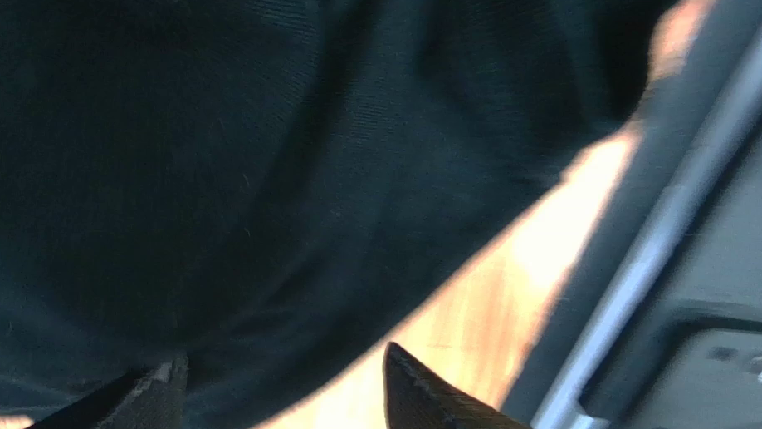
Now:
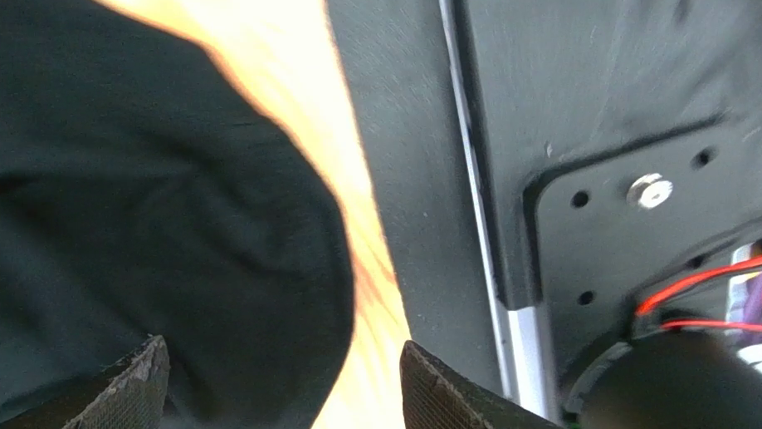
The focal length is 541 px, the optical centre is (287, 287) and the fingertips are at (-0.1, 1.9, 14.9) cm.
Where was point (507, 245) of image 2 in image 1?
[630, 361]
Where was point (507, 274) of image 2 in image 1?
[610, 386]
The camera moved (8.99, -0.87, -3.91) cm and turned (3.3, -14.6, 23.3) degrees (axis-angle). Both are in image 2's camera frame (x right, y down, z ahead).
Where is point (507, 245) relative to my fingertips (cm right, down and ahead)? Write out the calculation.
Same point in image 1: (630, 361)
Lens distortion: small
Without the rotation = (630, 361) rotated by (-3.3, 14.6, -23.3) degrees = (873, 205)
Shift in x = 873 - 507 = 366 px
Pixels from centre = 873 - 287 = 586 px
Depth = (focal length × move right - pixels from centre × move ahead) / shift = (541 × 8.99 - 586 × (-3.91)) / 366 = (4863.59 - (-2291.26)) / 366 = 7154.85 / 366 = 19.5 cm
Right of the camera = (x - centre x) × depth / focal length = (507 - 287) × 19.5 / 541 = 7.9 cm
Down from the camera = (y - centre y) × depth / focal length = (245 - 287) × 19.5 / 541 = -1.5 cm
Offset = (right, down, depth) - fingertips = (7.9, -1.5, 19.5) - (-0.1, 1.9, 14.9) = (8.0, -3.4, 4.6) cm
If I closed now, would that point be between the fingertips? no
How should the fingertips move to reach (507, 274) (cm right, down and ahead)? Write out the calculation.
Same point in image 1: (610, 386)
Lens distortion: small
Without the rotation = (610, 386) rotated by (-3.3, 14.6, -23.3) degrees = (861, 243)
Shift in x = 861 - 507 = 354 px
Pixels from centre = 861 - 287 = 574 px
Depth = (focal length × move right - pixels from centre × move ahead) / shift = (541 × 8.99 - 574 × (-3.91)) / 354 = (4863.59 - (-2244.34)) / 354 = 7107.93 / 354 = 20.1 cm
Right of the camera = (x - centre x) × depth / focal length = (507 - 287) × 20.1 / 541 = 8.2 cm
Down from the camera = (y - centre y) × depth / focal length = (274 - 287) × 20.1 / 541 = -0.5 cm
Offset = (right, down, depth) - fingertips = (8.2, -0.5, 20.1) - (-0.1, 1.9, 14.9) = (8.3, -2.4, 5.2) cm
If I closed now, would that point be between the fingertips? no
